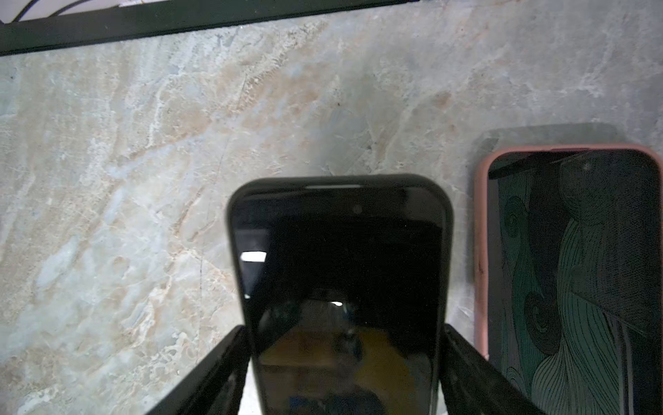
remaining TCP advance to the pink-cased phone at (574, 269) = 18 mm
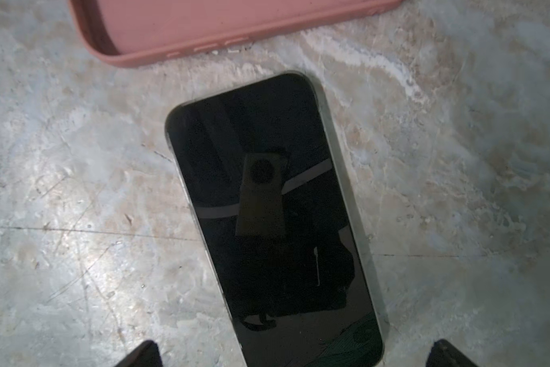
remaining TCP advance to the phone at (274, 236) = 48 mm
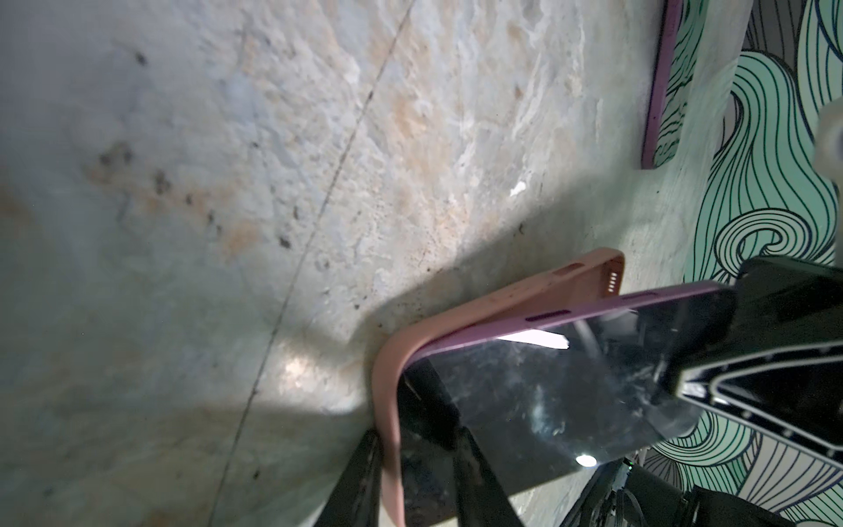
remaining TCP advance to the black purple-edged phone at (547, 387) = 14 mm
